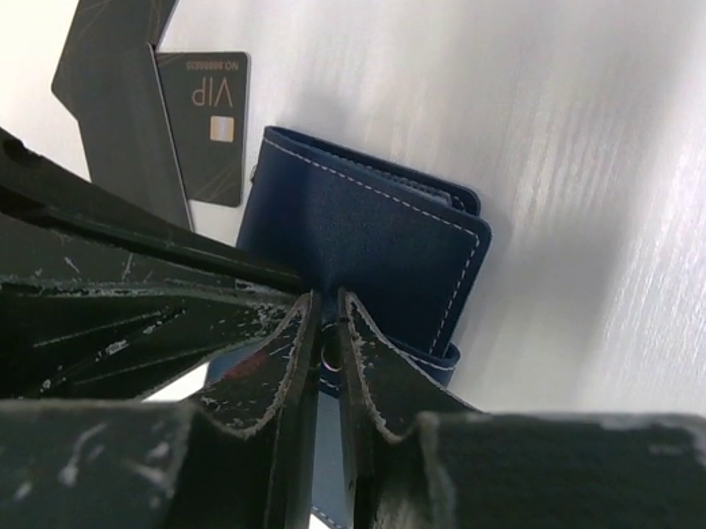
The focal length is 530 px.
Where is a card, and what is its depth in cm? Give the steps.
Position in the image: (203, 84)
Edges: (203, 53), (203, 200)
Span in pixels = 200 - 53 = 147 px
Real span ≈ 5.3 cm
Depth = focal length · real span / span in pixels = 530 · 5.3 / 147 = 19.1 cm
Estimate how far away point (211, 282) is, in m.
0.131
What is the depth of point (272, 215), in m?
0.167
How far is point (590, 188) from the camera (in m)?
0.128
